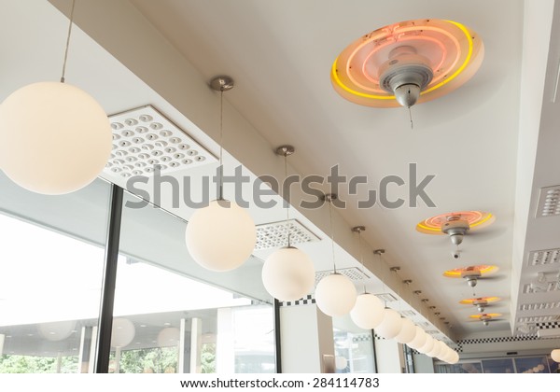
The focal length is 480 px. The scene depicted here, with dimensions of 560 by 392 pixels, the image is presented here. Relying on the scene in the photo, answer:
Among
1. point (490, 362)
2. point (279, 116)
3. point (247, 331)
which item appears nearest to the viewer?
point (279, 116)

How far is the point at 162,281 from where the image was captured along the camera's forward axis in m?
2.96

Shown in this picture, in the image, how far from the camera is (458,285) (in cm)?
665

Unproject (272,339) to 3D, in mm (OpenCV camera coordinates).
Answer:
(-78, 1410, 4676)

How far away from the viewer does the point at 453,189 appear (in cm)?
340

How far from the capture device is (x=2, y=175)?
77.9 inches

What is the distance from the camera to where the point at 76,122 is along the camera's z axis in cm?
100

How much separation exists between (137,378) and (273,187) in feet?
3.77

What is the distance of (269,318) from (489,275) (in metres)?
3.19

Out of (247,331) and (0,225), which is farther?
(247,331)

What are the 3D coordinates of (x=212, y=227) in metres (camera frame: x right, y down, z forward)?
(-0.22, 0.10, 1.52)

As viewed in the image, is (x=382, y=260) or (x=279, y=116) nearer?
(x=279, y=116)

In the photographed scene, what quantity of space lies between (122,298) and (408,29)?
6.35 feet

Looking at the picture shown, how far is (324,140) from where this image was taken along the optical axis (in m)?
2.65

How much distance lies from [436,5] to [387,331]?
8.72ft

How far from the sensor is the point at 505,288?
23.3 ft

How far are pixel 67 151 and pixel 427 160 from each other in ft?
7.79

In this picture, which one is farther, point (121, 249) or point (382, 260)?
point (382, 260)

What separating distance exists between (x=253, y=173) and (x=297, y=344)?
2.79 metres

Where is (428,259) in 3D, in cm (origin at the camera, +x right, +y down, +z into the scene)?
(164, 69, 524)

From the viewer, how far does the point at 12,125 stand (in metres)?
0.95

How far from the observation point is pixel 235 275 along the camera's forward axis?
13.4ft

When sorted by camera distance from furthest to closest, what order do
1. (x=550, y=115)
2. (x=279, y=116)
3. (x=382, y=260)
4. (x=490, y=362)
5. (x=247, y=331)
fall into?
(x=490, y=362), (x=382, y=260), (x=247, y=331), (x=279, y=116), (x=550, y=115)
